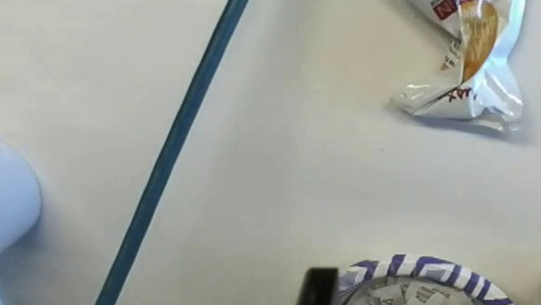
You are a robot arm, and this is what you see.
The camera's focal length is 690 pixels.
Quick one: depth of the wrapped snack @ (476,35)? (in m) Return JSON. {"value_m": 0.340}
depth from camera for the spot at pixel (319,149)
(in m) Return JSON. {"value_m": 0.401}
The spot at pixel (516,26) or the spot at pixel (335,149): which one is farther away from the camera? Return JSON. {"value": "spot at pixel (335,149)"}
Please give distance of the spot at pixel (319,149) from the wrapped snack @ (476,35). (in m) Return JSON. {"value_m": 0.113}
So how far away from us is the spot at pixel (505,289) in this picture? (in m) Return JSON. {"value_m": 0.395}
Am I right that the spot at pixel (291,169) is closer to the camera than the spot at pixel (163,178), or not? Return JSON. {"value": false}
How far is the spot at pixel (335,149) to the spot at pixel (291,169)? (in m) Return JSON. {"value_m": 0.031}
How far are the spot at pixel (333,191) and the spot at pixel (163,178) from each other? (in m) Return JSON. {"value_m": 0.106}
